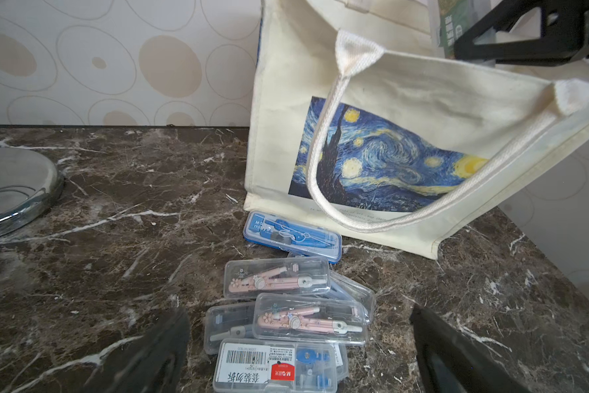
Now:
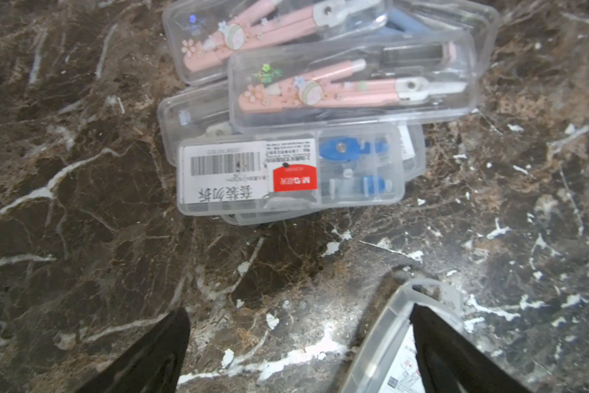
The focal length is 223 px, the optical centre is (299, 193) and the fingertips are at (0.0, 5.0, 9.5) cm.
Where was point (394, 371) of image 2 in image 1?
out of view
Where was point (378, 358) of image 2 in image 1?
out of view
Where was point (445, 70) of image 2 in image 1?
[352, 320]
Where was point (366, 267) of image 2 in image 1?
out of view
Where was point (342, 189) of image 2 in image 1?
[306, 381]
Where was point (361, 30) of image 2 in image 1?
[317, 293]
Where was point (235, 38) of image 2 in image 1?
[260, 284]
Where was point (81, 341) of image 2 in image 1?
out of view
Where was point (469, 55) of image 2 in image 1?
[362, 314]
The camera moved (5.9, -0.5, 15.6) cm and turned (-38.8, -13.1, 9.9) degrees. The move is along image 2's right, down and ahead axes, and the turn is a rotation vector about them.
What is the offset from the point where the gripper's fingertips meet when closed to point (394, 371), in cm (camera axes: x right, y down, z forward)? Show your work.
Match in image 1: out of view, so can't triangulate
Estimated depth ≈ 13.2 cm
Right of the camera ≈ 5.6 cm
Down from the camera ≈ 9.9 cm
Offset = (right, down, depth) - fingertips = (5.6, 9.9, 13.2) - (0.0, 5.0, 9.5) = (5.6, 4.9, 3.7) cm
If I closed now, would that point be between the fingertips? no
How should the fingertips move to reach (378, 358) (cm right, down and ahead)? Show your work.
Match in image 1: out of view, so can't triangulate
Estimated depth ≈ 13.4 cm
Right of the camera ≈ 4.7 cm
Down from the camera ≈ 9.3 cm
Offset = (right, down, depth) - fingertips = (4.7, 9.3, 13.4) - (0.0, 5.0, 9.5) = (4.7, 4.3, 3.9) cm
If I closed now, would that point be between the fingertips? no
